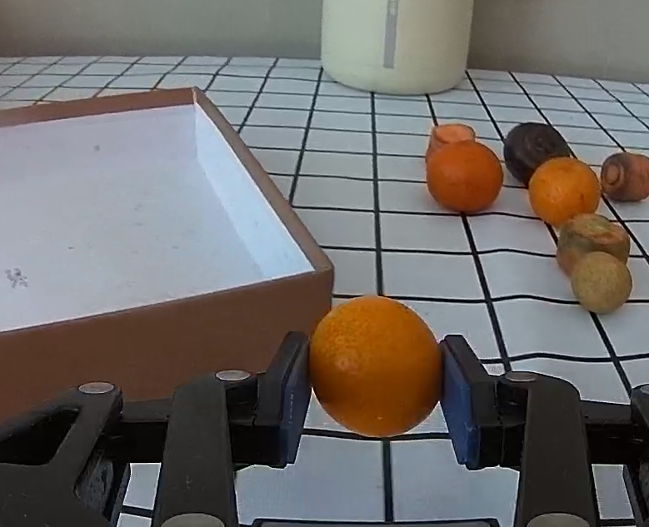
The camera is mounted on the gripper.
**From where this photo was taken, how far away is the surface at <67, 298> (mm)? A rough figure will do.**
250 millimetres

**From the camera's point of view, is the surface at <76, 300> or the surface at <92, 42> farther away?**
the surface at <92, 42>

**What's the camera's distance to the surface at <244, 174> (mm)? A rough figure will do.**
275 millimetres

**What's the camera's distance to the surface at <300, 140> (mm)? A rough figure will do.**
412 millimetres

